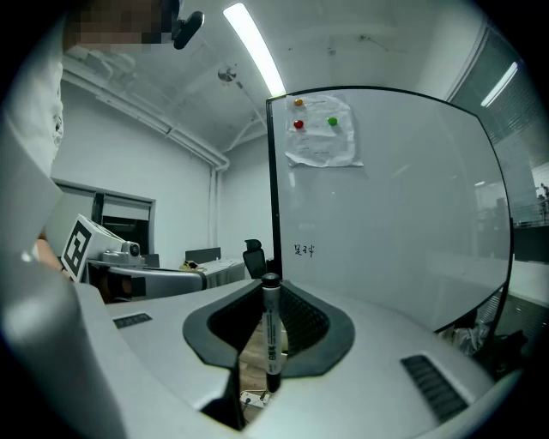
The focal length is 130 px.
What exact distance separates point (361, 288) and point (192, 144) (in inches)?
105.45

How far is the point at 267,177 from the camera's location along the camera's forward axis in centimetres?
247.5

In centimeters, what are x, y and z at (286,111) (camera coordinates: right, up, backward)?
(4.0, 36.2, -36.5)

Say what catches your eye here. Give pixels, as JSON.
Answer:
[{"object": "slim cylindrical marker", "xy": [272, 334]}]

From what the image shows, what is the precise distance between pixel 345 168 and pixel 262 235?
215.4 cm

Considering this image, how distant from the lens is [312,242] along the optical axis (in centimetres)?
30.7

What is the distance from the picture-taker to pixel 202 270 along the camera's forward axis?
1.590 m

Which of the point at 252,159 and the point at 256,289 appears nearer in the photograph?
the point at 256,289

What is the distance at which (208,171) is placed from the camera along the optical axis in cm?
251.4

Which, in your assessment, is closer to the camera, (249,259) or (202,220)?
(249,259)

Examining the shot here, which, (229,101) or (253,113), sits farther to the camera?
(253,113)

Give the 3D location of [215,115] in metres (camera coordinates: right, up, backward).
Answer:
(-1.163, 2.025, -2.031)

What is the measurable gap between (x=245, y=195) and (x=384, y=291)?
2.557 metres

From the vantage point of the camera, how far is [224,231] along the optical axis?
259.4 cm

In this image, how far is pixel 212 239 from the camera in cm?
245.1

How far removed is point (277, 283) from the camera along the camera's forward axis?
0.102 meters

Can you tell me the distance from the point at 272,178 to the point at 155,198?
2.090m

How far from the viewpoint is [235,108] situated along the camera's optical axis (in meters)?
1.977
